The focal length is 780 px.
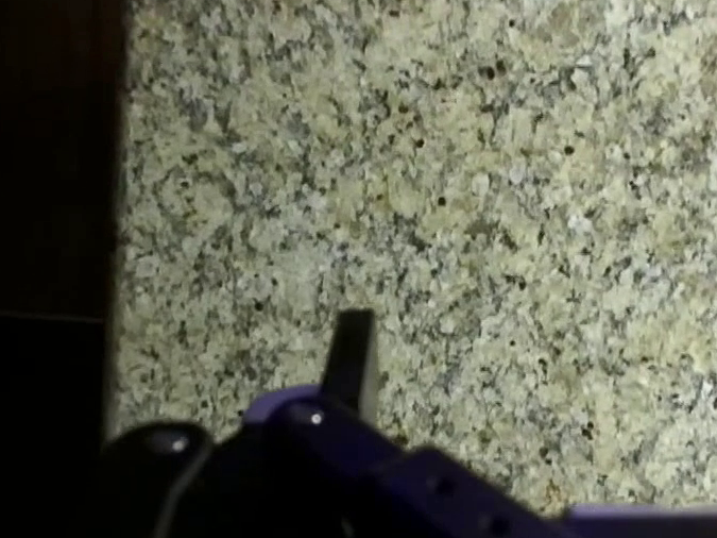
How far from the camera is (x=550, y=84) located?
40.9 cm

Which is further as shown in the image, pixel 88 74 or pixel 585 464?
pixel 88 74

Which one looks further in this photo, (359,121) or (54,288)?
(54,288)

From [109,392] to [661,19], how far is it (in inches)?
14.28

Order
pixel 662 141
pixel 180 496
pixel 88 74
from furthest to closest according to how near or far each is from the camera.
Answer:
pixel 88 74, pixel 662 141, pixel 180 496

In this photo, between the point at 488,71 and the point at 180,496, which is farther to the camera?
the point at 488,71

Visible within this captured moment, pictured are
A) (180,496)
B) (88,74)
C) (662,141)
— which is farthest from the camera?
(88,74)

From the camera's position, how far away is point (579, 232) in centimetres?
41.9

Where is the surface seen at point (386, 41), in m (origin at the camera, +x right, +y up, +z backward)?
(0.015, 0.120, -0.413)

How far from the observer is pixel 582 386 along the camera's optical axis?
43.0cm

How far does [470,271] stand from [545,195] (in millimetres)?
59

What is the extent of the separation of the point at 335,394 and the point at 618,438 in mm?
350

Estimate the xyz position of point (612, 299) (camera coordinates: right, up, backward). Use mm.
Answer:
(142, -17, -422)

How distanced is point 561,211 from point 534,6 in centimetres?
11.0

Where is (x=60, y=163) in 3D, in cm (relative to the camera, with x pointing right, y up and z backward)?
(-47.8, 17.1, -132.5)

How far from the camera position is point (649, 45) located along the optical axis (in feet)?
1.322

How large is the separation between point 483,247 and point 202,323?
0.525 ft

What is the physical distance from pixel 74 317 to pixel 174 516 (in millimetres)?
1340

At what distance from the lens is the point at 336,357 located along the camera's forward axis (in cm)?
13.6

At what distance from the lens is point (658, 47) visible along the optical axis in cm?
40.3

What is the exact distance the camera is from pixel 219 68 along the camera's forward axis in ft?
1.380

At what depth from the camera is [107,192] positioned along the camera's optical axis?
1326 millimetres

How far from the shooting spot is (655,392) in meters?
0.428
